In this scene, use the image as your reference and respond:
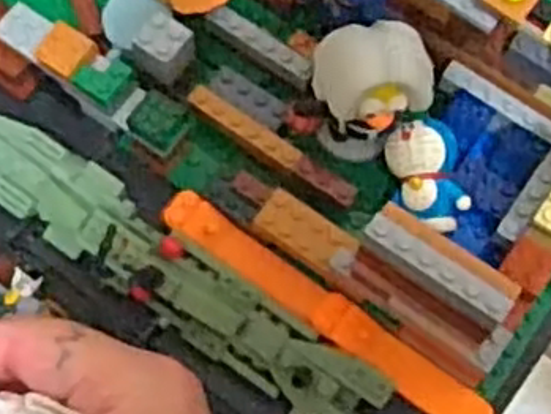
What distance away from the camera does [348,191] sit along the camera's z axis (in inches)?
14.46

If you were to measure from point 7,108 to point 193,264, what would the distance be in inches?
3.99

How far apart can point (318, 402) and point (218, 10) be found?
153 mm

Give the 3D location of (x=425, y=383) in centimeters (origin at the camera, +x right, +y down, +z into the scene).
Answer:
(5.3, 6.2, 36.0)

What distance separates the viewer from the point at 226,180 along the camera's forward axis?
37.6 centimetres

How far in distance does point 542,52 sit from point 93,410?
0.194 m

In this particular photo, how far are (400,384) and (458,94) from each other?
4.26 inches

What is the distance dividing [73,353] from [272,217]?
107 mm

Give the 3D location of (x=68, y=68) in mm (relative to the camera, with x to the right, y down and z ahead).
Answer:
(-73, -49, 362)

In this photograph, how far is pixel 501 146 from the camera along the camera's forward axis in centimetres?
37.6

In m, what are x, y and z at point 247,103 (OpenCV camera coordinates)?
(-0.011, -0.040, 0.390)

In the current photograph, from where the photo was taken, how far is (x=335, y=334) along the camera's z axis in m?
0.364

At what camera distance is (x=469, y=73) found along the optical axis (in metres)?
0.378

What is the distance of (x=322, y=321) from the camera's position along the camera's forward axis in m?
0.366

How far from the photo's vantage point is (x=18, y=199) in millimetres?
375

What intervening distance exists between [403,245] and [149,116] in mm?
110

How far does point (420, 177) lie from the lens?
14.27 inches

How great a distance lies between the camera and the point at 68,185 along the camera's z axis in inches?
14.57
